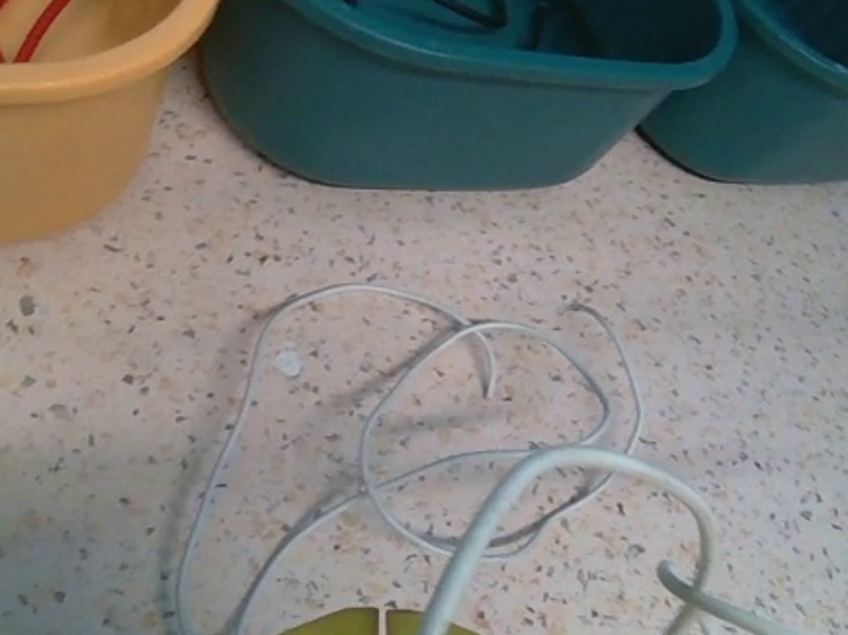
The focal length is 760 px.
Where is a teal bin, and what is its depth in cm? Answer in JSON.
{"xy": [469, 104], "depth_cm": 19.2}
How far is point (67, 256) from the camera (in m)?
0.188
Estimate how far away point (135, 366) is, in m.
0.181
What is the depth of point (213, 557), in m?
0.167
